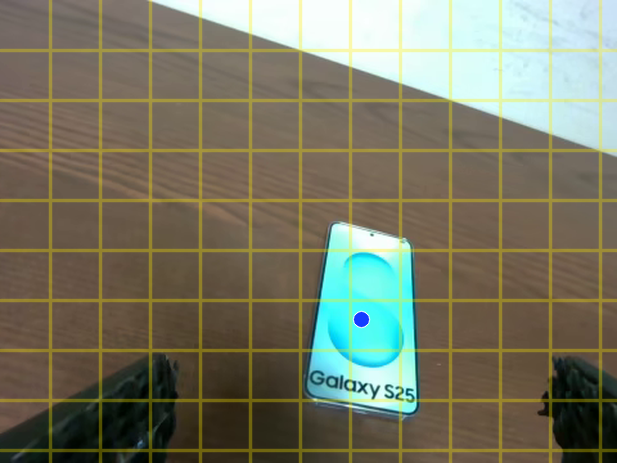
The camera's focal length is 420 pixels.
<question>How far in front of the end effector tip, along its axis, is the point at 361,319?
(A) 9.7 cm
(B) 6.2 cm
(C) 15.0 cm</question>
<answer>C</answer>
